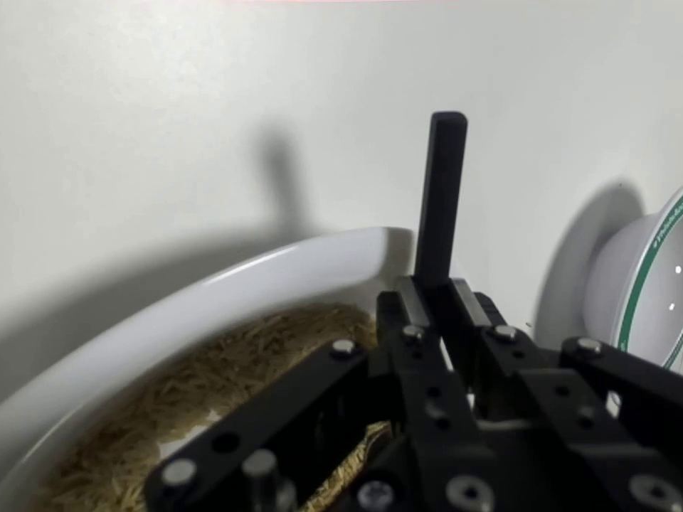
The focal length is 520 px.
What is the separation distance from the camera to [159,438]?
0.16 meters

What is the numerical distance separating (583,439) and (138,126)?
137mm

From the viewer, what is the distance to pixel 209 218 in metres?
0.17

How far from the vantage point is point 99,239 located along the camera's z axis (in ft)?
0.50

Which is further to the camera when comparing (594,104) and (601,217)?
(601,217)

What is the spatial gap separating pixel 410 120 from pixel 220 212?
9.3 cm

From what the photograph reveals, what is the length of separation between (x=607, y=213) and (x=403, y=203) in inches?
8.37

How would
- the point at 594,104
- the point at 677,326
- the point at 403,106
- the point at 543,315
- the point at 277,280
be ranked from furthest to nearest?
1. the point at 677,326
2. the point at 543,315
3. the point at 594,104
4. the point at 403,106
5. the point at 277,280

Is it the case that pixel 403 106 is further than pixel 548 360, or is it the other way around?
pixel 403 106

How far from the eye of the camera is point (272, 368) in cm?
17.7

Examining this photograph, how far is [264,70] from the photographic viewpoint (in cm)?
17.1

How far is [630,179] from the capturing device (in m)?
0.38

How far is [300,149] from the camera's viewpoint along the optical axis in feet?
0.61

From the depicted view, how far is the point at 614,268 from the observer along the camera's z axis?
328 millimetres

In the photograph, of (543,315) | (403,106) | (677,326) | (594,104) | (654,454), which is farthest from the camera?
(677,326)

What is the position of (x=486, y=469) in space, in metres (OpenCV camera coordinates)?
(0.022, 0.032, 0.077)

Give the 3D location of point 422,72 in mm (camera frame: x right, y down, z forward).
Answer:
(34, -77, 216)

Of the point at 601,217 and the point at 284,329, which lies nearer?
the point at 284,329

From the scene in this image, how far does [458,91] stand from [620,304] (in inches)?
6.59

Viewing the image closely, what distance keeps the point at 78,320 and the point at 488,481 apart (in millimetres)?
127

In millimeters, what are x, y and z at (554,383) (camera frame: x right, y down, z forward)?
(42, 25, 102)

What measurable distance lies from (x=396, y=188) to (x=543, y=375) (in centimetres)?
13.2

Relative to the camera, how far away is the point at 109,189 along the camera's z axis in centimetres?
15.0
